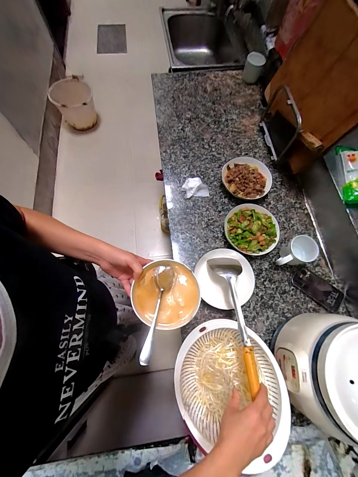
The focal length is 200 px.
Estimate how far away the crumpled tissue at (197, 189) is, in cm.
70.8
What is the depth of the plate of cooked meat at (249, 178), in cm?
72.1
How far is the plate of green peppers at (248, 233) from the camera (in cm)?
64.6
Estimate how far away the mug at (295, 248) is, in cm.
60.7
